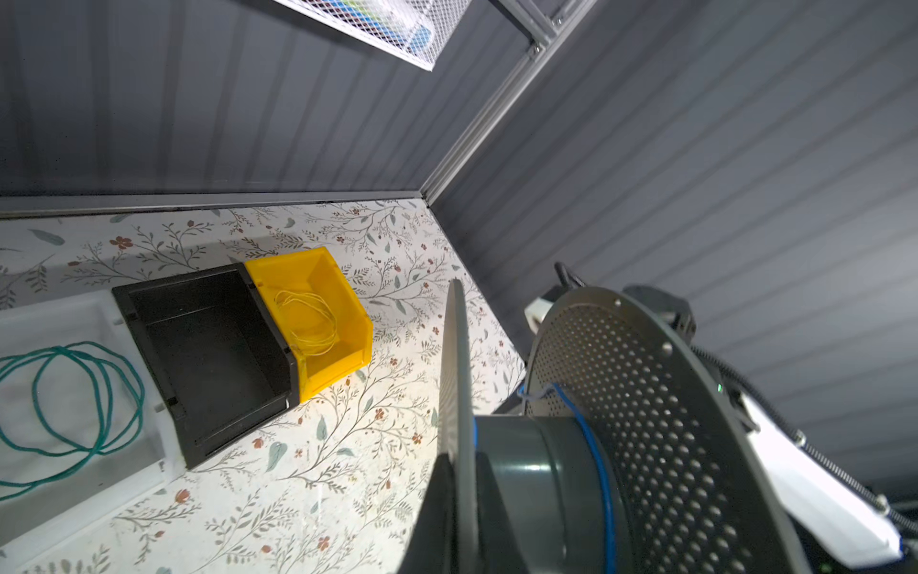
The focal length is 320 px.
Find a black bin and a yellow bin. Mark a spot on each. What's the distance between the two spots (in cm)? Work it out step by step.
Black bin: at (221, 361), depth ≈ 40.9 cm
Yellow bin: at (291, 278), depth ≈ 49.5 cm
Difference in the image plane ≈ 11.1 cm
Depth difference = 49.5 - 40.9 = 8.6 cm
Total distance = √(difference in the image plane² + depth difference²) = √(11.1² + 8.6²) = 14.0 cm
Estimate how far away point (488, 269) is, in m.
0.900
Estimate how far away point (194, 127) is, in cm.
43.3
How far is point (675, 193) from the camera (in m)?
0.619
